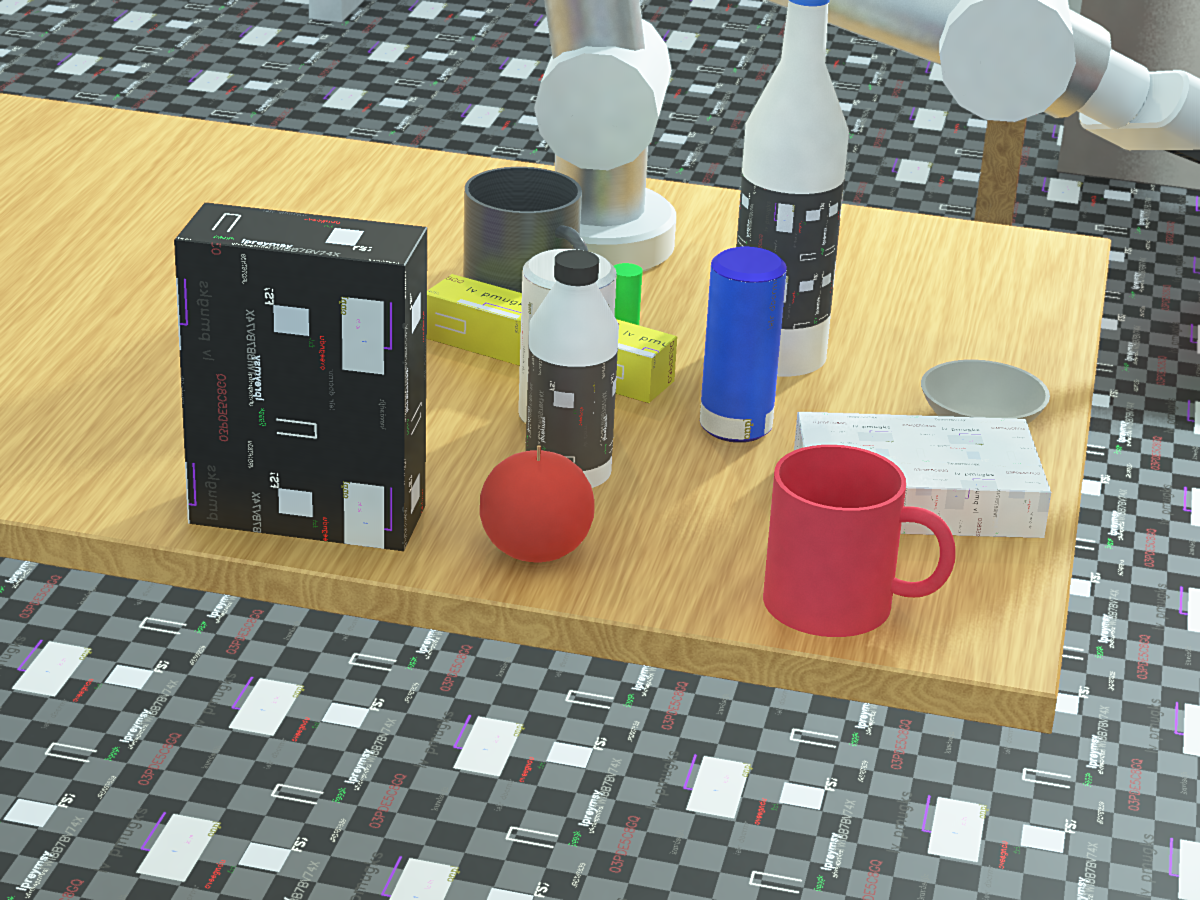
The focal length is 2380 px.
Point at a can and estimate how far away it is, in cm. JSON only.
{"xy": [742, 343], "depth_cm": 166.7}
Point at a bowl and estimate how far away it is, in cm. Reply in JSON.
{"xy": [984, 390], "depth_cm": 177.7}
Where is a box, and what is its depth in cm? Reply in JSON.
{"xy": [950, 467], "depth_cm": 161.6}
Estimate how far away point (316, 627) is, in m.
2.680
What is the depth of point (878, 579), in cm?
148.6
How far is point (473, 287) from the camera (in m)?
1.827
